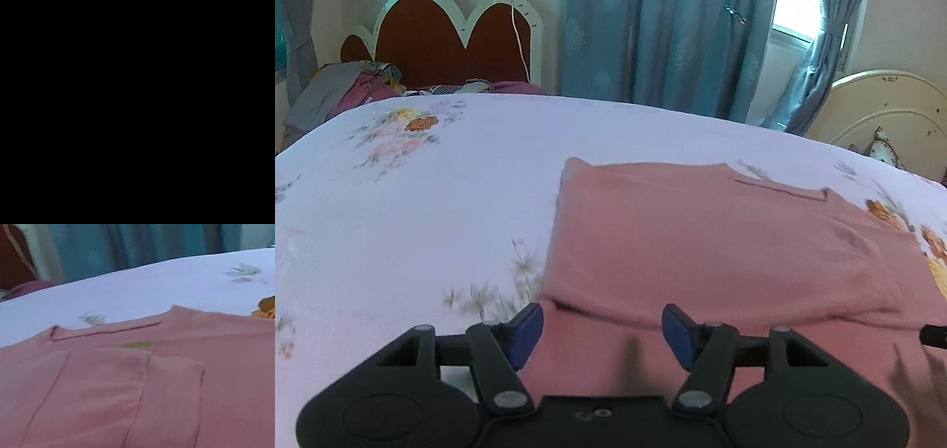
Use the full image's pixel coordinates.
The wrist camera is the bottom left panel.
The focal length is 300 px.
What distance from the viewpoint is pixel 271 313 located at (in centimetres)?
33.5

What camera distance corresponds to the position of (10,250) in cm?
144.8

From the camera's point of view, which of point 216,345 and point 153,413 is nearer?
point 153,413

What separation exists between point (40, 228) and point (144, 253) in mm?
546

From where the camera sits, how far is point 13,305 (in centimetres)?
59.8

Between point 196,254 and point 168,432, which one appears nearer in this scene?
point 168,432

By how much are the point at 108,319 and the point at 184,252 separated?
100.4cm

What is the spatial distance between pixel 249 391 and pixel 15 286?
1.549 metres

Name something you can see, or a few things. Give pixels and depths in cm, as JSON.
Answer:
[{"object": "sweater", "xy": [267, 396], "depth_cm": 22.1}, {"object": "sleeve", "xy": [165, 408], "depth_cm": 23.6}]

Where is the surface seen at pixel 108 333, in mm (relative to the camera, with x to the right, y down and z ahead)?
(-36, -4, 371)

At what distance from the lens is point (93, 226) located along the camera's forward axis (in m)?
1.288

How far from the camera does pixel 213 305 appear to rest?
36.8 centimetres

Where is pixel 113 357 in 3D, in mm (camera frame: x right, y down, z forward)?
(-25, 22, 319)

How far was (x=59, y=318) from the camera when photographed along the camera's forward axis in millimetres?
458

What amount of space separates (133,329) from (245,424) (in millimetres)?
194

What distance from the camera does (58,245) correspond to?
1373 mm

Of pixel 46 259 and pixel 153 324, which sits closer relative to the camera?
pixel 153 324

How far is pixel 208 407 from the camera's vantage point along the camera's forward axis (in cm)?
22.6
